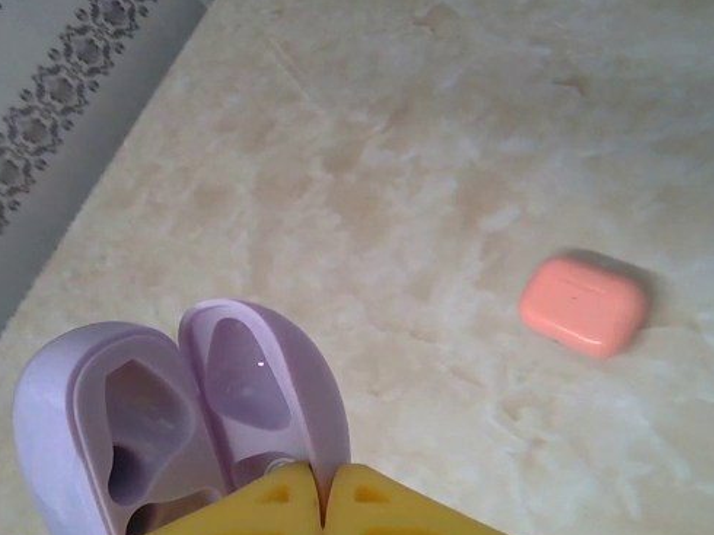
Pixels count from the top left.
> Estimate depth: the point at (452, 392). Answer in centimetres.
33.6 cm
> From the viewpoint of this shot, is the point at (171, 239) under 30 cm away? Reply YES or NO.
NO
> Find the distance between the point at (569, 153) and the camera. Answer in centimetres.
36.7 cm
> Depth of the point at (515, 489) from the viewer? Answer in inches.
11.6 in
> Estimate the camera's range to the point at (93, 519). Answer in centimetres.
7.9 cm
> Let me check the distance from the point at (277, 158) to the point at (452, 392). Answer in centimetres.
27.9 cm
